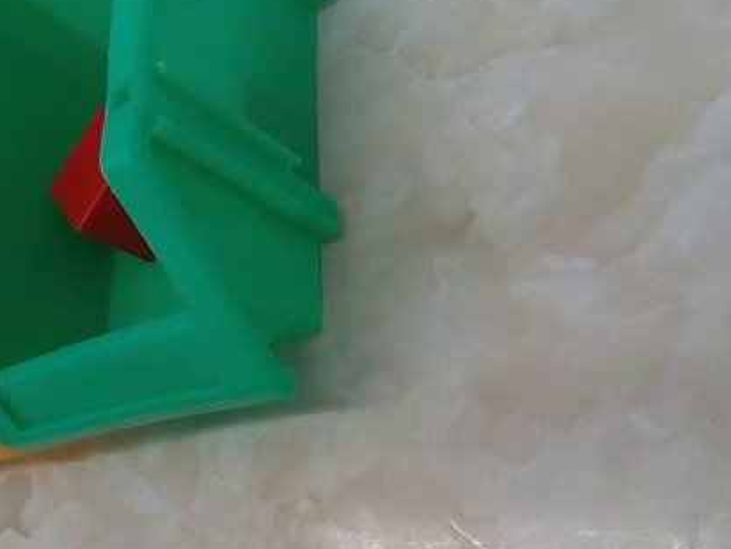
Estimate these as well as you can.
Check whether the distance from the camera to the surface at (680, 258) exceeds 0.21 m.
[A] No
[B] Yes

[A]

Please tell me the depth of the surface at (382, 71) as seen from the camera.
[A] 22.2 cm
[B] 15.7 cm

[A]

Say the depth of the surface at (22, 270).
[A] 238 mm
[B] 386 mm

[A]

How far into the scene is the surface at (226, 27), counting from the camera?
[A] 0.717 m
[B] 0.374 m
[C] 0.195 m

[C]

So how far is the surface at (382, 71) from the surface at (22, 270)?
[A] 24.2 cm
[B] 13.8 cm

[B]

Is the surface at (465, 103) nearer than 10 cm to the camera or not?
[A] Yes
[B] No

[B]

